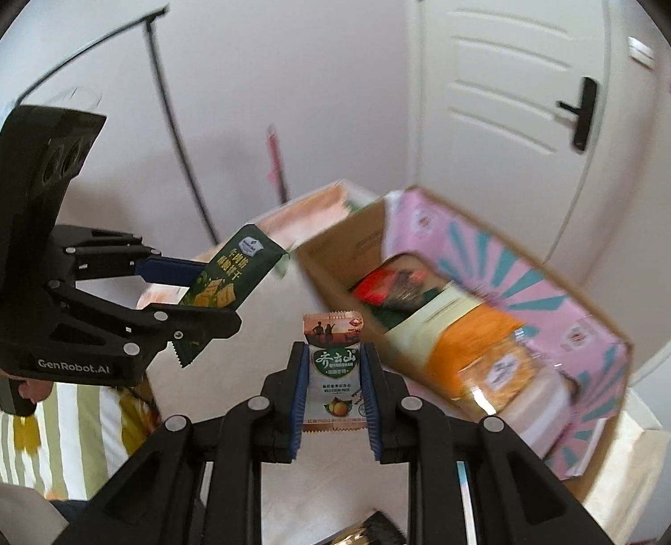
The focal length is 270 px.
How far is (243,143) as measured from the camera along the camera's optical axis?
74.2 cm

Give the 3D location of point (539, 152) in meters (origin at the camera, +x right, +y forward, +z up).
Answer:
(0.745, 0.722, 0.446)

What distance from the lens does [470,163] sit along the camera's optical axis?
1.010 metres

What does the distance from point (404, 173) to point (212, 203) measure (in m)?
0.951

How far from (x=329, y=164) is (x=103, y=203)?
2.640 ft

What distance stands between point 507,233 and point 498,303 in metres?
0.978

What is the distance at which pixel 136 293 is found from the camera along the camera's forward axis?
2.395ft

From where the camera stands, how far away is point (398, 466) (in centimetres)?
18.9

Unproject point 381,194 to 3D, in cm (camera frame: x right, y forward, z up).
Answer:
(22.7, 129.9, 38.4)

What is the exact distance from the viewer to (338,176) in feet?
3.494

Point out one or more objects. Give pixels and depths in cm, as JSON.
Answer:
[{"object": "packet", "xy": [229, 277], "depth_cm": 15.1}]

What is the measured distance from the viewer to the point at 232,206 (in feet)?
2.749

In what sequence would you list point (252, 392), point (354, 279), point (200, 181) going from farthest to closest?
point (200, 181) > point (354, 279) > point (252, 392)

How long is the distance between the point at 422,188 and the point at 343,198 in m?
0.188

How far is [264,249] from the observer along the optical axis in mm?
153

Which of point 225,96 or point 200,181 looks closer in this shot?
point 225,96

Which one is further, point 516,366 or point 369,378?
point 516,366

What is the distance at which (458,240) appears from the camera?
284mm
